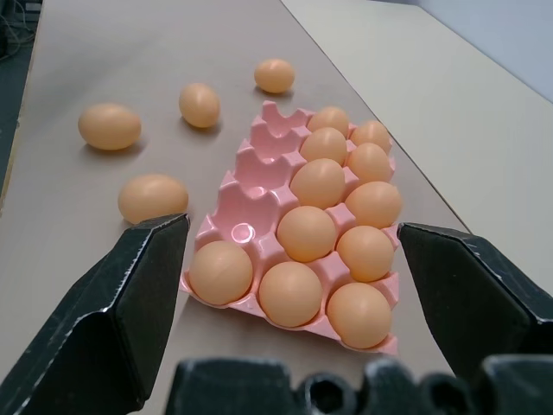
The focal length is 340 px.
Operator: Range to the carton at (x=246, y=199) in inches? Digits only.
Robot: 10.1
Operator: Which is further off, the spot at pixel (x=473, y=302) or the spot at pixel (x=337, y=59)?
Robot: spot at pixel (x=337, y=59)
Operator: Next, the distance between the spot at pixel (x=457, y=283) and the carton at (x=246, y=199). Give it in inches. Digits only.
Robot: 7.7
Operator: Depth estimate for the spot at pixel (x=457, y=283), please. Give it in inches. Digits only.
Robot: 2.9
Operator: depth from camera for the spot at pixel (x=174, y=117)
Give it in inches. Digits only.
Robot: 13.8
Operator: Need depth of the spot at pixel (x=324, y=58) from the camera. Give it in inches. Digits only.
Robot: 21.0
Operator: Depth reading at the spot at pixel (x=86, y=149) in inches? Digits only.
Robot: 11.6
